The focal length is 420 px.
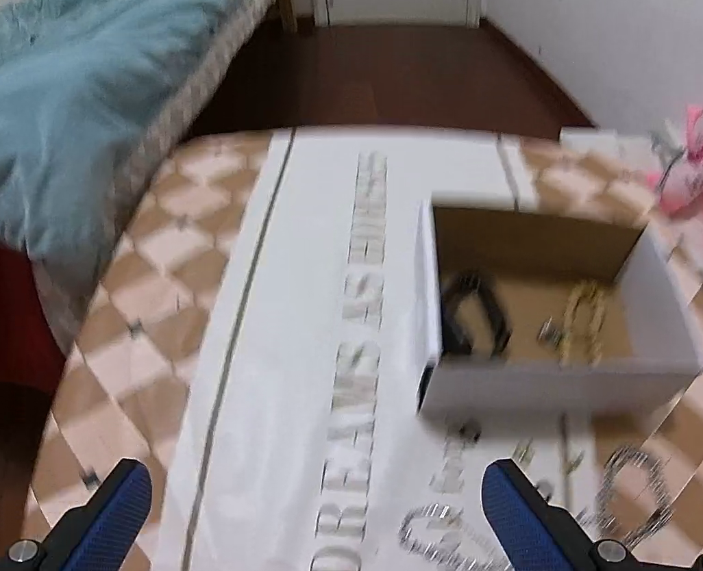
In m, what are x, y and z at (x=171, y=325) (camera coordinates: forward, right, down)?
(0.295, -0.135, 0.028)

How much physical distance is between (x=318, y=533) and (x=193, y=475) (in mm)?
85

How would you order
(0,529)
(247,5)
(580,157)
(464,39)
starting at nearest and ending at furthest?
(580,157), (0,529), (247,5), (464,39)

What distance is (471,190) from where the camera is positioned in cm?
38.1

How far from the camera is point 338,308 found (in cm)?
30.0

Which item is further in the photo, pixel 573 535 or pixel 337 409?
pixel 337 409

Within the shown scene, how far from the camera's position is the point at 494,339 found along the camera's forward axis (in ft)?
0.882

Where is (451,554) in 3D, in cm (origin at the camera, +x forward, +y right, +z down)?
(19.3, 5.9, 14.6)

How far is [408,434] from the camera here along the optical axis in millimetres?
240

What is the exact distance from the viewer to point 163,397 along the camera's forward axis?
258 mm

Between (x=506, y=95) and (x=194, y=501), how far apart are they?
1.703 meters

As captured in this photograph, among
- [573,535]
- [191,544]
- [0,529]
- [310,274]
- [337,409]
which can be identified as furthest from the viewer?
[0,529]

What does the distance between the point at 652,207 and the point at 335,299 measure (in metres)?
0.370

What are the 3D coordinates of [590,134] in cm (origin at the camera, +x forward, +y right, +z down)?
(88.1, 59.6, -39.2)

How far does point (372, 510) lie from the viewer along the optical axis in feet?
0.695

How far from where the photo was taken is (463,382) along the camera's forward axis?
8.14 inches

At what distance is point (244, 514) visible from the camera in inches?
8.27

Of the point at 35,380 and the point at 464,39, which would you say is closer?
the point at 35,380

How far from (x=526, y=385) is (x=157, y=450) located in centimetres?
22.6

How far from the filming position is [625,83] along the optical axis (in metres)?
0.957

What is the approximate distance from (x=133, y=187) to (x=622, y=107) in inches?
51.18

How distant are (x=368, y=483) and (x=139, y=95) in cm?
51.2

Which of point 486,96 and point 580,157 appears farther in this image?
point 486,96
